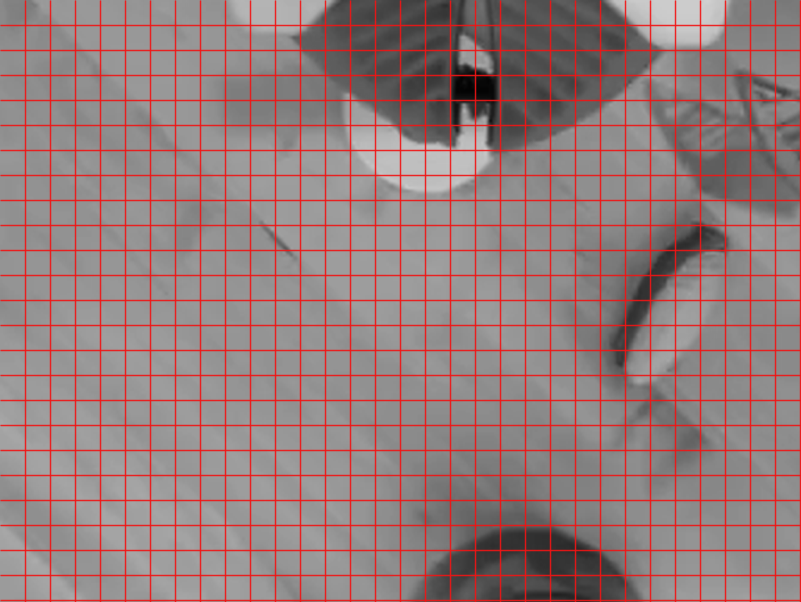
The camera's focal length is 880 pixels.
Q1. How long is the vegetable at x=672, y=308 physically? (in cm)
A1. 9.2 centimeters

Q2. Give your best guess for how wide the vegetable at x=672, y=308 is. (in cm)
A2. 3.8 centimeters

